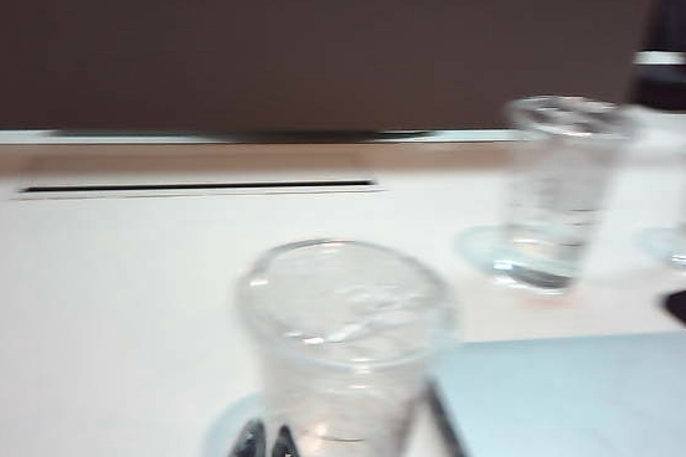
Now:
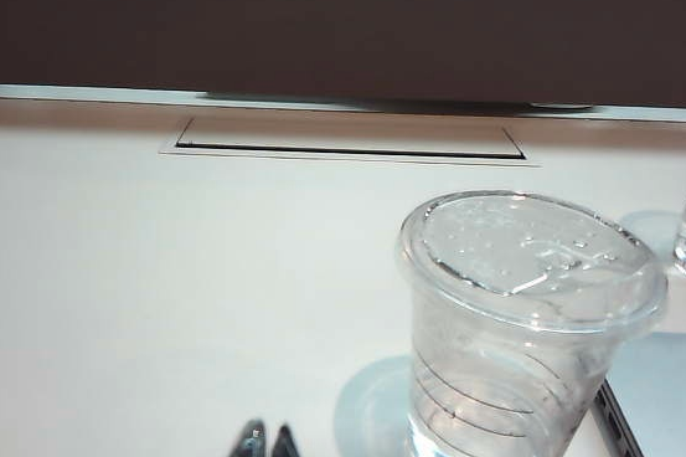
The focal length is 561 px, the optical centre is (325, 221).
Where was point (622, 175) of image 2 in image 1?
[455, 195]
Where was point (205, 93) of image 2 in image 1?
[51, 132]
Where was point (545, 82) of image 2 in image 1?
[387, 112]
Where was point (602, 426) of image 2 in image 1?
[439, 435]
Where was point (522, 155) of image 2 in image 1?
[369, 181]
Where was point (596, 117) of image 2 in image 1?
[431, 140]
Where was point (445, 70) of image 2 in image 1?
[297, 103]
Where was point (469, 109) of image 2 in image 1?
[322, 138]
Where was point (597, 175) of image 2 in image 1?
[434, 196]
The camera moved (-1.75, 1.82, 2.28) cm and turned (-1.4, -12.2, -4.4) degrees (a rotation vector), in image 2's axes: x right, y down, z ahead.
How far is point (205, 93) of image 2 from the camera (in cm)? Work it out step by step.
Match in image 1: (51, 132)
Lens distortion: small
Corrected for the turn = (51, 132) rotated by (1.4, 12.2, 4.4) degrees = (193, 110)
Disparity in y = 110 - 93 = 17 px
Pixels from centre = 110 - 221 = -111 px
Depth = (focal length · move down - pixels from centre · move ahead) / disparity = (561 · 1.82 - (-111) · 2.28) / 17 = (1021.02 - (-253.08)) / 17 = 1274.1 / 17 = 74.9 cm
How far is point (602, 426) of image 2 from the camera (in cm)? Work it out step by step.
Match in image 1: (439, 435)
Lens distortion: small
Corrected for the turn = (439, 435) rotated by (1.4, 12.2, 4.4) degrees = (551, 446)
Disparity in x = 551 - 602 = -51 px
Pixels from centre = 551 - 325 = 226 px
Depth = (focal length · move right - pixels from centre · move ahead) / disparity = (561 · (-1.75) - 226 · 2.28) / (-51) = (-981.75 - 515.28) / (-51) = -1497.03 / (-51) = 29.4 cm
